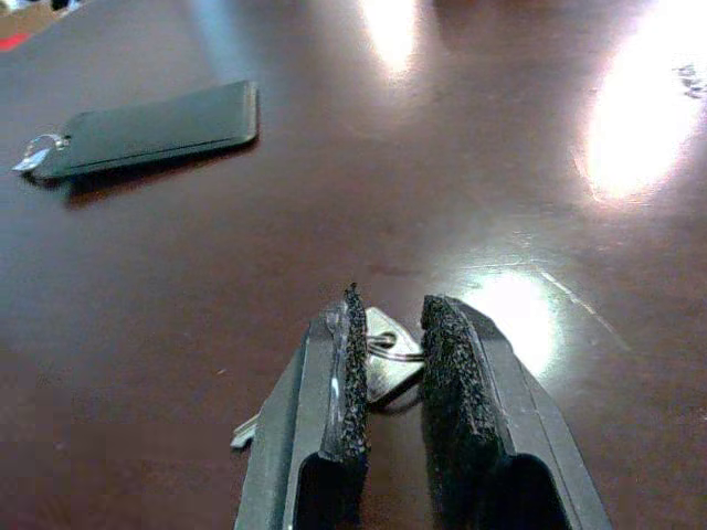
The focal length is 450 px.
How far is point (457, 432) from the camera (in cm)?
7.7
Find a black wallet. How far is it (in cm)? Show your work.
Pixel: (214, 118)
Edge pixels: (47, 151), (256, 110)
Size in the image = sqrt((256 - 47)^2 + (151 - 110)^2) = 213 px
Real size ≈ 11.1 cm
Distance from the camera = focal length * real size / size in the image = 450 * 11.1 / 213 = 23.5 cm
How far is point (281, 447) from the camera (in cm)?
6.8
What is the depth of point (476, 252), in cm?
14.1
